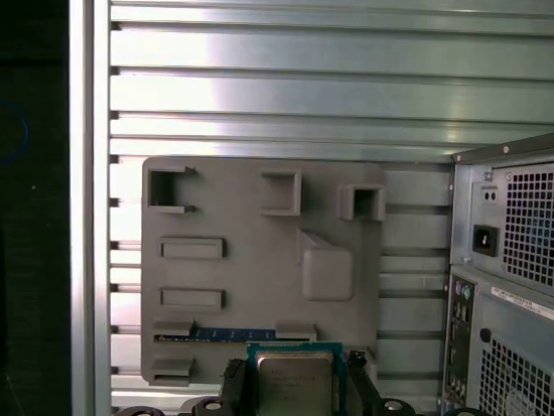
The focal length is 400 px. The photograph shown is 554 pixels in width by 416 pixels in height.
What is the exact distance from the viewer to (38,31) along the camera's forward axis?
1.180m

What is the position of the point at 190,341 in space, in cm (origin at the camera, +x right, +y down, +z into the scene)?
(-7.5, 11.7, 34.3)

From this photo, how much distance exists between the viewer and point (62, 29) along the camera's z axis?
1.179 metres

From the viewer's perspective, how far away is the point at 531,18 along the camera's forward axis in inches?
14.51

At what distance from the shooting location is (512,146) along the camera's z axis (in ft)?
0.913

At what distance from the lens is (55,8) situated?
1176mm

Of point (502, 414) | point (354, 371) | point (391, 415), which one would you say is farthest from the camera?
point (502, 414)

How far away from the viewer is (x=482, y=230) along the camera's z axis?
0.337 m

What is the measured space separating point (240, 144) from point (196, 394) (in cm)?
23.9

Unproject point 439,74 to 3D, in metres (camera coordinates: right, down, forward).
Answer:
(0.149, -0.122, 0.369)

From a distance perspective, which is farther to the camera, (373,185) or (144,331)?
(144,331)

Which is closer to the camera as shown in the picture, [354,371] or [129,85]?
[354,371]

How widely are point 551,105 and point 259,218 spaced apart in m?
0.290

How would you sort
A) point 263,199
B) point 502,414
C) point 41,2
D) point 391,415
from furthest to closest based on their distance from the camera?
point 41,2 > point 263,199 > point 502,414 > point 391,415

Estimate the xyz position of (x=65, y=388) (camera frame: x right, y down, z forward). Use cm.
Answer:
(-66.5, 56.8, 121.9)

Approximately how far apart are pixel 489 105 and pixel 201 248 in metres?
0.293

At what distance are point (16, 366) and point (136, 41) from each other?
4.183 ft

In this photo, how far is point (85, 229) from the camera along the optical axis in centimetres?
36.7

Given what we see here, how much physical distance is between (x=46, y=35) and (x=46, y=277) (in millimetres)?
729

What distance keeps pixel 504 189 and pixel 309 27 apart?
0.216 m

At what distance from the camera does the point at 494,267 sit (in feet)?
1.051

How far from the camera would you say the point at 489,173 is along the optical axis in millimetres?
330

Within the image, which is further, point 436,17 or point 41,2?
point 41,2
